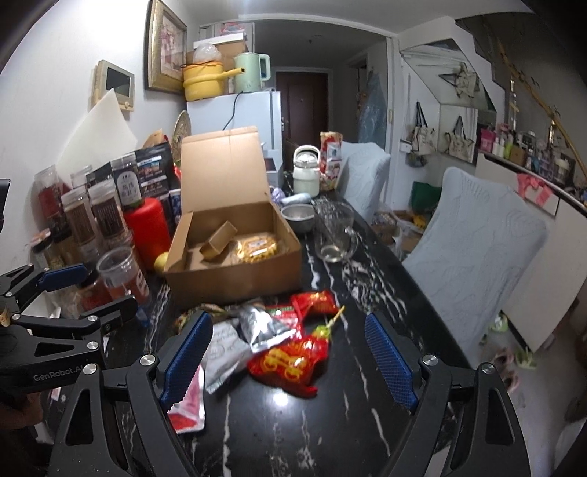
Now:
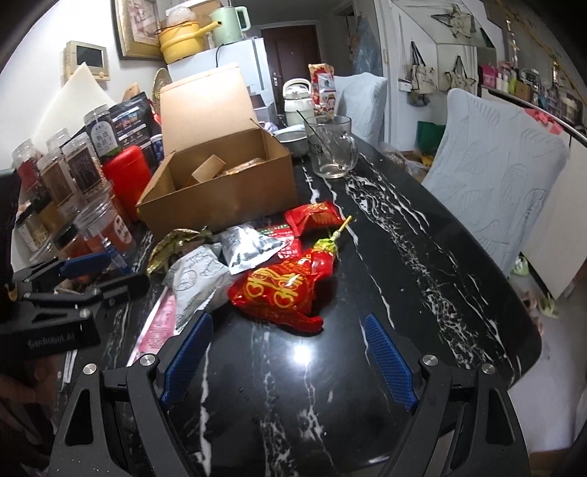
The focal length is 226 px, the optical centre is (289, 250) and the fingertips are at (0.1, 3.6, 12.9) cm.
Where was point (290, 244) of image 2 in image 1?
[295, 328]
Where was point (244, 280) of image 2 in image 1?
[261, 357]
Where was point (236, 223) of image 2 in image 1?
[247, 299]
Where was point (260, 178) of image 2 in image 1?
[273, 267]
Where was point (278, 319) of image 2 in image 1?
[285, 386]
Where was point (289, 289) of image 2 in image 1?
[297, 368]
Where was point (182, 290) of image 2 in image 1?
[212, 359]
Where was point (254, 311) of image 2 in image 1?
[266, 379]
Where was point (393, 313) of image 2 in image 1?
[368, 386]
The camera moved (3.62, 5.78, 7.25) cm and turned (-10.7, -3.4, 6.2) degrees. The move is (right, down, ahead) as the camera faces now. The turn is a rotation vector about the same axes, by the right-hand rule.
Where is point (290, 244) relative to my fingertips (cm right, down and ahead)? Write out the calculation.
Same point in image 1: (295, 328)
Lens distortion: small
With the camera's turn undone = (295, 328) rotated by (10.7, 3.4, -6.2) degrees = (314, 282)
Shift in y = 282 - 244 = 38 px
Pixels from centre = 282 - 250 = 32 px
Depth = (focal length * move down - pixels from centre * move ahead) / shift = (226 * 5.78 - 32 * 7.25) / 38 = (1306.28 - 232) / 38 = 1074.28 / 38 = 28.3 cm
Right of the camera = (x - centre x) * depth / focal length = (290 - 289) * 28.3 / 226 = 0.1 cm
Down from the camera = (y - centre y) * depth / focal length = (244 - 250) * 28.3 / 226 = -0.8 cm
Offset = (right, down, depth) - fingertips = (0.1, -0.8, 28.3) - (0.1, 3.6, 12.9) = (0.0, -4.4, 15.4) cm
If I closed now, would that point be between the fingertips? no
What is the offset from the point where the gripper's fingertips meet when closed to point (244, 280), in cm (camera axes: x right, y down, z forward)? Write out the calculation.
Same point in image 1: (261, 357)
Lens distortion: small
With the camera's turn undone = (261, 357) rotated by (10.7, 3.4, -6.2) degrees = (285, 310)
Shift in x = 285 - 244 = 41 px
Pixels from centre = 285 - 289 = -4 px
Depth = (focal length * move right - pixels from centre * move ahead) / shift = (226 * 3.62 - (-4) * 7.25) / 41 = (818.12 - (-29)) / 41 = 847.12 / 41 = 20.7 cm
Right of the camera: about -4.2 cm
Down from the camera: about 2.9 cm
Offset = (right, down, depth) - fingertips = (-4.2, 2.9, 20.7) - (0.1, 3.6, 12.9) = (-4.3, -0.7, 7.8) cm
If I closed now, would that point be between the fingertips? no
